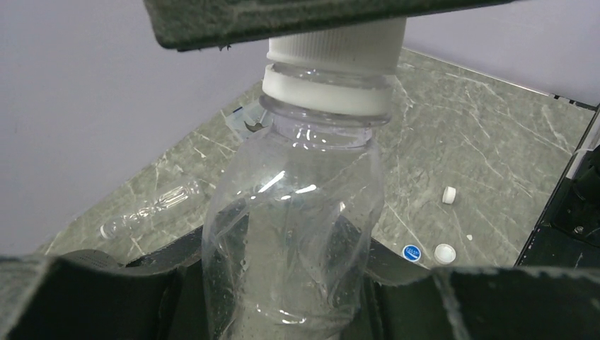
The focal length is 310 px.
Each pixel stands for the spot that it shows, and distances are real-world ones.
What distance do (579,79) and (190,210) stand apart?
0.896 m

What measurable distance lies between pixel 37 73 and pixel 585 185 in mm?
923

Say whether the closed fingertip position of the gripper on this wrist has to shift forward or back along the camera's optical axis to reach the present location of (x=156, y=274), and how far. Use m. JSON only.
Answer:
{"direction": "back", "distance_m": 0.086}

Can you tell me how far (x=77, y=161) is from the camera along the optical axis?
1.971ft

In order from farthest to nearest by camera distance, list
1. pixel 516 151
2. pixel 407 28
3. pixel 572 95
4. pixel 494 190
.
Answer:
pixel 407 28, pixel 572 95, pixel 516 151, pixel 494 190

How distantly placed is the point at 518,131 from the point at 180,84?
0.741 metres

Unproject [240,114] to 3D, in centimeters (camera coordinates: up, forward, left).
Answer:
(13.4, 71.3, 13.8)

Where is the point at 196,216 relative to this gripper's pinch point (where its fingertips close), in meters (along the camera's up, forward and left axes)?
(-0.071, 0.462, 0.200)

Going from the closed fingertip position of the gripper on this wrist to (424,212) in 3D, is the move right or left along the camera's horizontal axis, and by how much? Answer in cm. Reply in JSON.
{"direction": "right", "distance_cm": 23.4}

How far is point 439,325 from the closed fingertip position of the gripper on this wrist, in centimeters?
11.3

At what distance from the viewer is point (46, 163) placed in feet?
1.844

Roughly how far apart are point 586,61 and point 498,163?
1.039 feet

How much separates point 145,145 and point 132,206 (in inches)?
5.55

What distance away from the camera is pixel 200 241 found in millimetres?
94

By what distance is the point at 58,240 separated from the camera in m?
0.618

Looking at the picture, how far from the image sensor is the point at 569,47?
0.650 metres

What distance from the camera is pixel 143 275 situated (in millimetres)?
60

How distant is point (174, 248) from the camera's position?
0.286 ft

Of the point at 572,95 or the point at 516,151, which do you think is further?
the point at 572,95

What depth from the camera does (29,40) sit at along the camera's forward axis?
0.467 m

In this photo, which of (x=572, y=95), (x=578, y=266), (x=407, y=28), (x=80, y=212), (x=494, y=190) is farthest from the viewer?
(x=407, y=28)

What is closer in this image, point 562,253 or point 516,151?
point 562,253

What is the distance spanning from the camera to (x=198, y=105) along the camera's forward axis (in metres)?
0.747

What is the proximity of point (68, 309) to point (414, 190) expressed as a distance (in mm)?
601

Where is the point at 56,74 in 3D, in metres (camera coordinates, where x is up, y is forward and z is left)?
(0.165, 0.512, 0.411)

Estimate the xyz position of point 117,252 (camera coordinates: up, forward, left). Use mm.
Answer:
(-155, 584, 352)

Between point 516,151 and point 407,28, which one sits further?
point 407,28
